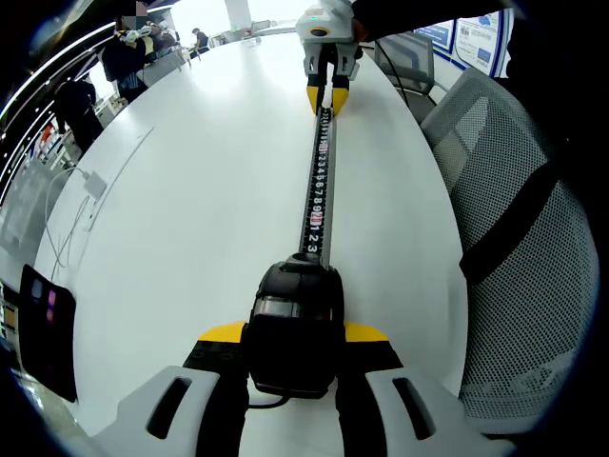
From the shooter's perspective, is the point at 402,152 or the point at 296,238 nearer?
the point at 296,238

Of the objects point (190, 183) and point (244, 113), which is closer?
point (190, 183)

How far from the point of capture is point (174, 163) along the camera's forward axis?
26.5 cm

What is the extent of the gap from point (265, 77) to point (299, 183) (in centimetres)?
40.0

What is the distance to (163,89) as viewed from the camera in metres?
0.54

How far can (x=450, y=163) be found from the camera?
0.22 meters

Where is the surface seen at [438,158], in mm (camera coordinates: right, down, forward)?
(213, -114, 244)

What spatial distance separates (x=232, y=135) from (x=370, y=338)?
315 millimetres

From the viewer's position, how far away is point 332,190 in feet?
0.69

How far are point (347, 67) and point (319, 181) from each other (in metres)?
0.20

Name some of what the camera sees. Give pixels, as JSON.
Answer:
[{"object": "chair", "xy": [533, 268]}]

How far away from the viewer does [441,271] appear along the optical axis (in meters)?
0.16

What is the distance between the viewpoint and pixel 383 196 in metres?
0.21

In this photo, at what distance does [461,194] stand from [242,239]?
280 millimetres

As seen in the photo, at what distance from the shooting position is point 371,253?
7.05 inches

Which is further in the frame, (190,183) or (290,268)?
(190,183)

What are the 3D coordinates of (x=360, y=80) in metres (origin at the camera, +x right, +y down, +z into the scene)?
(0.143, -0.363, 0.367)

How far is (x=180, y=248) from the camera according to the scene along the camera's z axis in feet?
0.64
